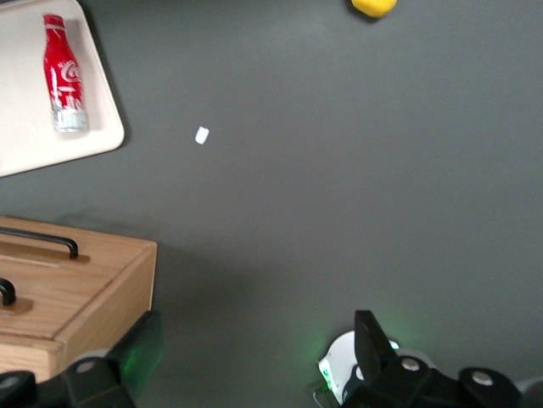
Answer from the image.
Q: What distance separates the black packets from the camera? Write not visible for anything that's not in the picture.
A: not visible
